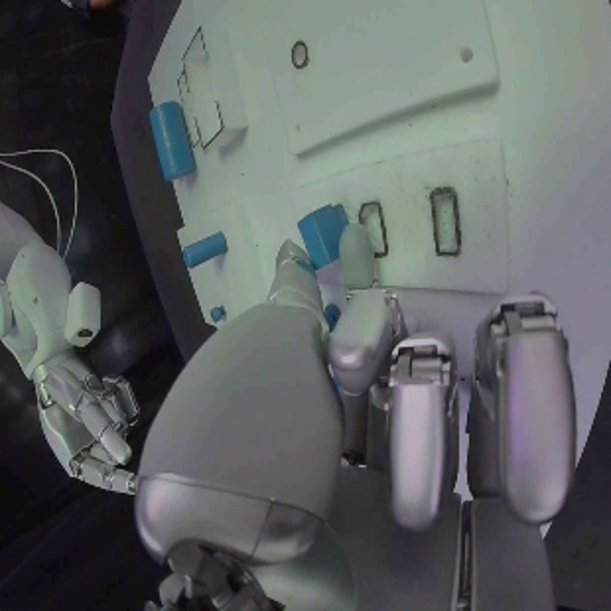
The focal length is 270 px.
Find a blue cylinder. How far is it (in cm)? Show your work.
Location: (168, 129)
Edge pixels: (163, 105), (180, 176)
Span in pixels = sqrt((180 - 163)**2 + (176 - 105)**2) = 73 px
Actual span ~ 5.9 cm
Depth = focal length * actual span / span in pixels = 270 * 5.9 / 73 = 21.8 cm
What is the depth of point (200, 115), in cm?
17.4
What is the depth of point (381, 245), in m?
0.13
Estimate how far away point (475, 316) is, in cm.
11.7
